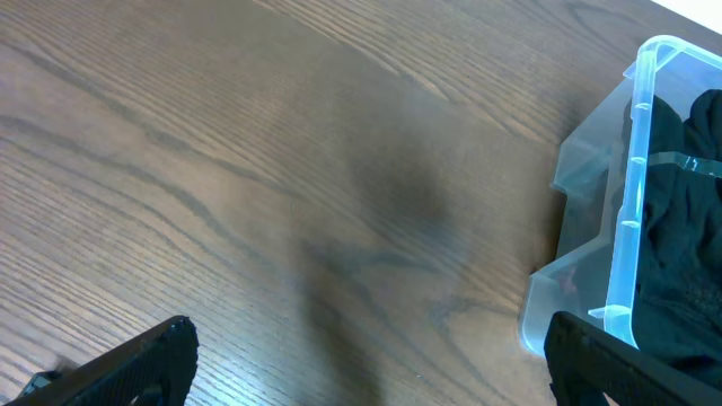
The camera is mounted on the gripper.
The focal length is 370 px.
Prompt: What is the forward (approach-axis) distance from the jaw tips to the black cloth near column 678, row 299 in centimeters?
Response: 10.7 cm

Prompt: right of the claw: the black cloth near column 678, row 299? True or false?
Response: True

